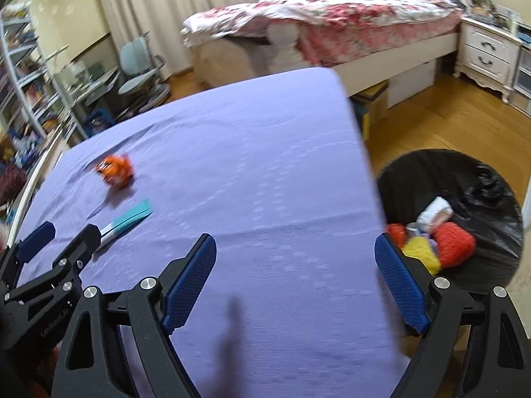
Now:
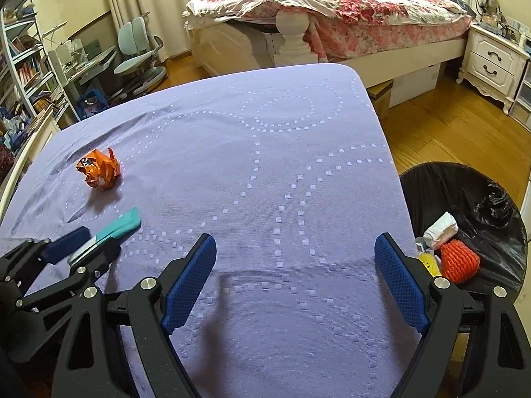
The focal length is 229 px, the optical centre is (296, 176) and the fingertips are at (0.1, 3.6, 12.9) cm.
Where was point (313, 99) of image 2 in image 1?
[293, 100]
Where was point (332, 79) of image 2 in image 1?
[312, 81]
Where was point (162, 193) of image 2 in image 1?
[169, 184]
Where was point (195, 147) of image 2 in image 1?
[196, 147]
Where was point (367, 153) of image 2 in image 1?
[334, 138]
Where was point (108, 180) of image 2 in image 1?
[123, 179]
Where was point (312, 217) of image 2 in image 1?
[287, 190]
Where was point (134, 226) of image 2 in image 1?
[147, 212]
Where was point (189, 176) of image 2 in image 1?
[191, 169]
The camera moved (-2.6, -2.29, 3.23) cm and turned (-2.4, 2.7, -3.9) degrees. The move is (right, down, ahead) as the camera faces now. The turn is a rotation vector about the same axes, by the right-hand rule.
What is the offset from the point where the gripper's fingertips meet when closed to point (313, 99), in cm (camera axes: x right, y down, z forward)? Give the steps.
In image 1: (293, 100)
Lens distortion: small
Without the rotation = (293, 100) rotated by (2.4, -2.7, 3.9) degrees = (288, 89)
Shift in x = 288 - 313 = -25 px
Pixels from centre = 288 - 296 = -8 px
Depth = (focal length × move right - pixels from centre × move ahead) / shift = (229 × (-2.6) - (-8) × 3.23) / (-25) = (-595.4 - (-25.84)) / (-25) = -569.56 / (-25) = 22.8 cm
Right of the camera ≈ 1.8 cm
Down from the camera ≈ -8.1 cm
Offset = (right, down, depth) - fingertips = (1.8, -8.1, 22.8) - (0.1, 3.6, 12.9) = (1.7, -11.7, 9.9) cm
Would closing now pinch that exact spot? no
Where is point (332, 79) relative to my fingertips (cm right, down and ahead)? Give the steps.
In image 1: (312, 81)
Lens distortion: too large to triangulate
Estimated depth ≈ 24.4 cm
Right of the camera ≈ 4.2 cm
Down from the camera ≈ -11.1 cm
Offset = (right, down, depth) - fingertips = (4.2, -11.1, 24.4) - (0.1, 3.6, 12.9) = (4.1, -14.7, 11.5) cm
Would closing now pinch that exact spot? no
